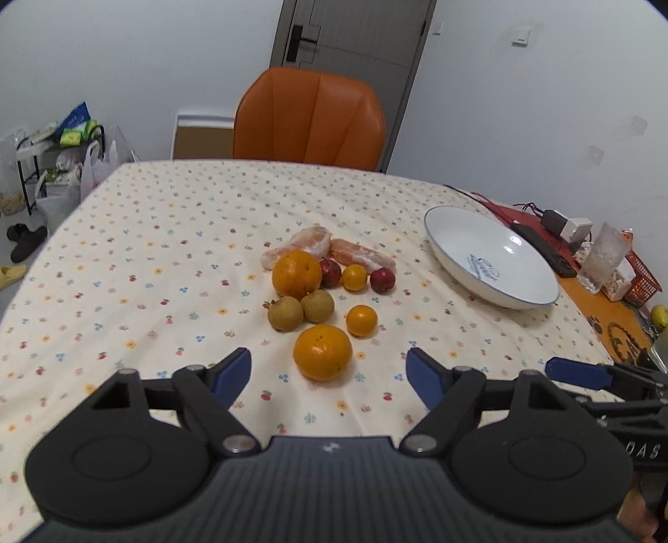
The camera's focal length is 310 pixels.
What's the spatial distance between the large orange at 297,272 and the small yellow fruit at 353,277?
Answer: approximately 6 cm
Would you mind estimating how wide the small orange fruit at 323,349 is?
Answer: approximately 4 cm
Work out whether the small yellow fruit at 353,277 or the white plate at 479,251 is the more distant one.
Answer: the white plate
